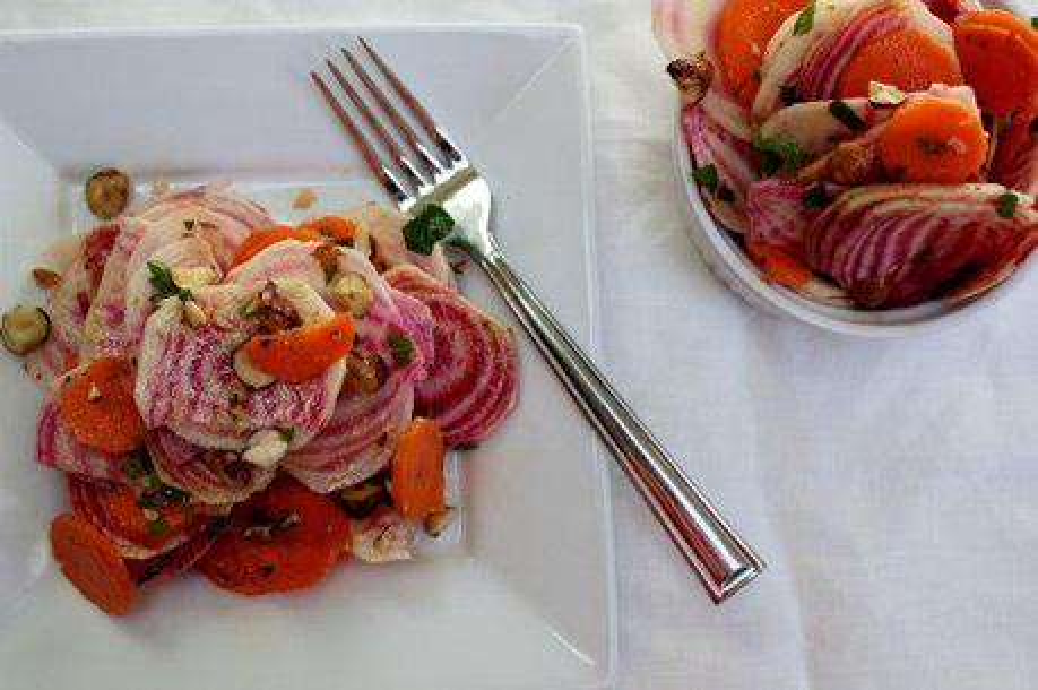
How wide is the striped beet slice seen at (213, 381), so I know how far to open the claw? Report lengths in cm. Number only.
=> 5
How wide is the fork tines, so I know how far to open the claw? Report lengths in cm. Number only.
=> 2
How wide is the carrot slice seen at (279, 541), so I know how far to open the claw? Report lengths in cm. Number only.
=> 3
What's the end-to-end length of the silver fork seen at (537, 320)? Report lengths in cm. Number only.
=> 19
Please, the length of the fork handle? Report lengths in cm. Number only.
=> 12
